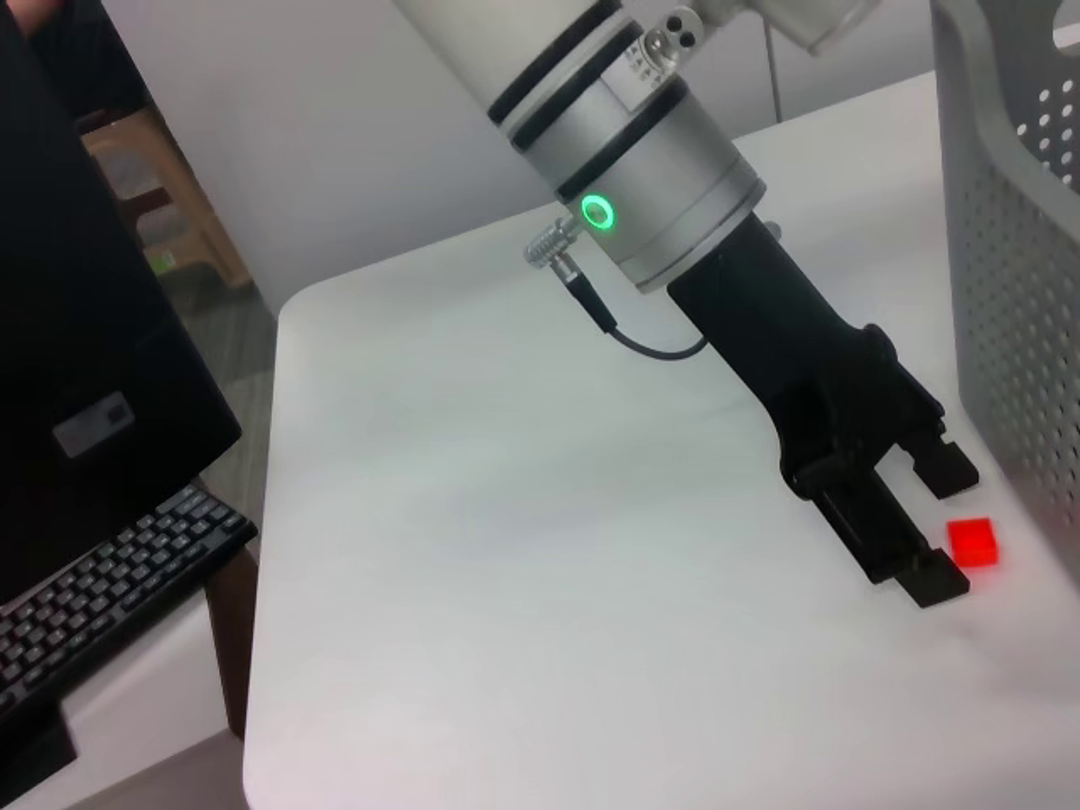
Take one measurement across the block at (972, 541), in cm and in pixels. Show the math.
Actual size ≈ 1.8 cm
Edges: (970, 519), (976, 568)
Size in the image = √((976 - 970)² + (568 - 519)²) = 49 px
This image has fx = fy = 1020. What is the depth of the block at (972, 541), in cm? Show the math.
Depth = focal length · actual size / size in the image = 1020 · 1.8 / 49 = 37.5 cm
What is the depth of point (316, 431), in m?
0.565
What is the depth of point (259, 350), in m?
2.034
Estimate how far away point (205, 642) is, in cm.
75.5
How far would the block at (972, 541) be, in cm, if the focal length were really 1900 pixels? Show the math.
Depth = focal length · actual size / size in the image = 1900 · 1.8 / 49 = 69.8 cm
